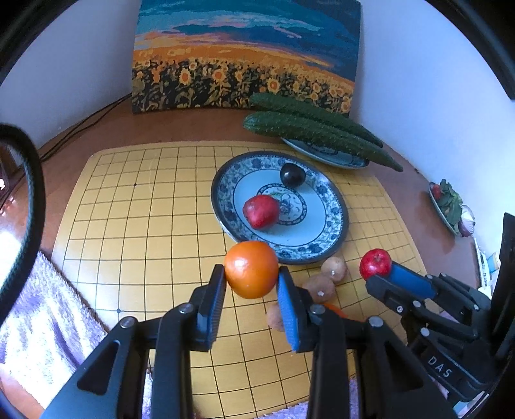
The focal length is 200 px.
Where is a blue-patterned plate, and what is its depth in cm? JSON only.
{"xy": [322, 245], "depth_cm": 18.2}
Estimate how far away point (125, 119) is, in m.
0.278
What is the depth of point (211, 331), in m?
0.070
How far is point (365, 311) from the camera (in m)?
0.156
